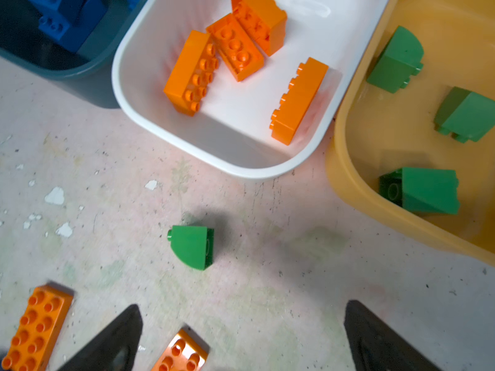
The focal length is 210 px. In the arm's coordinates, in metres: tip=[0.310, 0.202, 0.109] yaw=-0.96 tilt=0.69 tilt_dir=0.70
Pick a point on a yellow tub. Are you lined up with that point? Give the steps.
Yellow tub: at (474, 35)
Going straight down, the gripper lands at: (246, 277)
Gap right in the image ≈ 0.228 m
Gap up in the image ≈ 0.215 m
Image right, in the arm's axes = (cos(yaw), sin(yaw)) = (cos(-0.96), sin(-0.96)) = (0.574, -0.819)
Image up, in the arm's axes = (-sin(yaw), cos(yaw)) = (0.819, 0.574)
Move = gap right × image right + gap up × image up = 0.228 × (0.574, -0.819) + 0.215 × (0.819, 0.574) = (0.307, -0.063) m
Target = tip + move = (0.310, 0.202) + (0.307, -0.063) = (0.617, 0.139) m
Distance to move = √(0.307² + (-0.063)²) = 0.313 m
Lined up (within 0.02 m)? 0.313 ≥ 0.02, so no
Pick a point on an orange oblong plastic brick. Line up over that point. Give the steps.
Orange oblong plastic brick: at (49, 303)
Going straight down, the gripper lands at: (246, 277)
Gap right in the image ≈ -0.172 m
Gap up in the image ≈ -0.019 m
Image right, in the arm's axes = (cos(yaw), sin(yaw)) = (cos(-0.96), sin(-0.96)) = (0.574, -0.819)
Image up, in the arm's axes = (-sin(yaw), cos(yaw)) = (0.819, 0.574)
Move = gap right × image right + gap up × image up = -0.172 × (0.574, -0.819) + (-0.019) × (0.819, 0.574) = (-0.114, 0.130) m
Target = tip + move = (0.310, 0.202) + (-0.114, 0.130) = (0.196, 0.332) m
Distance to move = √((-0.114)² + 0.130²) = 0.173 m
Lined up to begin with (within 0.02 m)? 0.173 ≥ 0.02, so no
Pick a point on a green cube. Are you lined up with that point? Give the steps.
Green cube: at (422, 189)
Going straight down, the gripper lands at: (246, 277)
Gap right in the image ≈ 0.134 m
Gap up in the image ≈ 0.064 m
Image right, in the arm's axes = (cos(yaw), sin(yaw)) = (cos(-0.96), sin(-0.96)) = (0.574, -0.819)
Image up, in the arm's axes = (-sin(yaw), cos(yaw)) = (0.819, 0.574)
Move = gap right × image right + gap up × image up = 0.134 × (0.574, -0.819) + 0.064 × (0.819, 0.574) = (0.129, -0.073) m
Target = tip + move = (0.310, 0.202) + (0.129, -0.073) = (0.439, 0.129) m
Distance to move = √(0.129² + (-0.073)²) = 0.148 m
Lined up (within 0.02 m)? 0.148 ≥ 0.02, so no
